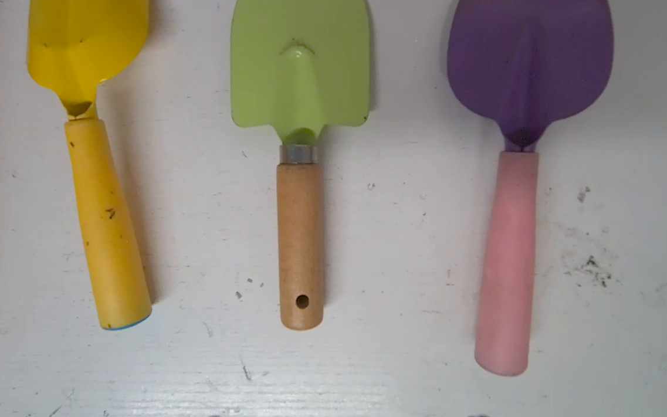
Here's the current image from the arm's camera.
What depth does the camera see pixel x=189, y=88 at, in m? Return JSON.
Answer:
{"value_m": 0.218}
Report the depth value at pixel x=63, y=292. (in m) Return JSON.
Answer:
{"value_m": 0.232}
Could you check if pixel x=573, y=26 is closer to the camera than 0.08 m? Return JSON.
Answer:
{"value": false}
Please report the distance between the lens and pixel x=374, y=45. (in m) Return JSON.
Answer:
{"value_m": 0.208}
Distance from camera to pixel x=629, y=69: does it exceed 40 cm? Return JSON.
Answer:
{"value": false}
